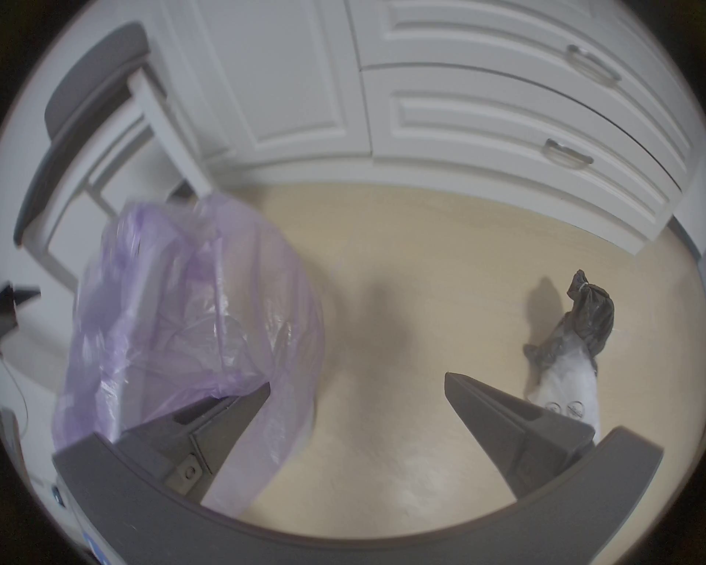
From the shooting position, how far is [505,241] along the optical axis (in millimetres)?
304

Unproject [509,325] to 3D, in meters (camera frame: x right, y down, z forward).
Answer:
(0.233, 0.064, 0.230)

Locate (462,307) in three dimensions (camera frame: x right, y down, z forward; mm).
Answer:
(165, 37, 262)

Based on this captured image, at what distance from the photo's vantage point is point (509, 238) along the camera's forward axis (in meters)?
0.306

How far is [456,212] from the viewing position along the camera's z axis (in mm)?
362

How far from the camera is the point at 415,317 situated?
270 mm

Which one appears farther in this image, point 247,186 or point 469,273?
point 247,186

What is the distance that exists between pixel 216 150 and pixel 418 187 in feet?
2.234

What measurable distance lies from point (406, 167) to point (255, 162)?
46.6 centimetres

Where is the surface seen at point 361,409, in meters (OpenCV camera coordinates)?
(0.011, 0.164, 0.220)

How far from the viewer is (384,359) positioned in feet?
0.816

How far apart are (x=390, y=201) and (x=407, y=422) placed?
1.378 feet

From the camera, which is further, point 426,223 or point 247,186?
point 247,186

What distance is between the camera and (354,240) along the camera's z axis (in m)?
0.370

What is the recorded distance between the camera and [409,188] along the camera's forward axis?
42.6 cm

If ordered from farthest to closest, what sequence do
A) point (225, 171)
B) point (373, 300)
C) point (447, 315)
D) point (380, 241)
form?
point (225, 171), point (380, 241), point (373, 300), point (447, 315)

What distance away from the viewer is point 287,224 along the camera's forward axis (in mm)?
439

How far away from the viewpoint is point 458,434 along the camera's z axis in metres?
0.178

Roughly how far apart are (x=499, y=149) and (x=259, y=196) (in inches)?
25.67

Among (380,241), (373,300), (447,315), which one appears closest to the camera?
(447,315)

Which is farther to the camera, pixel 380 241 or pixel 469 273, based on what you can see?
pixel 380 241

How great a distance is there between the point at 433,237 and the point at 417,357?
220 mm

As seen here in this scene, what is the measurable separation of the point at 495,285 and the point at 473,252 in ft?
0.238
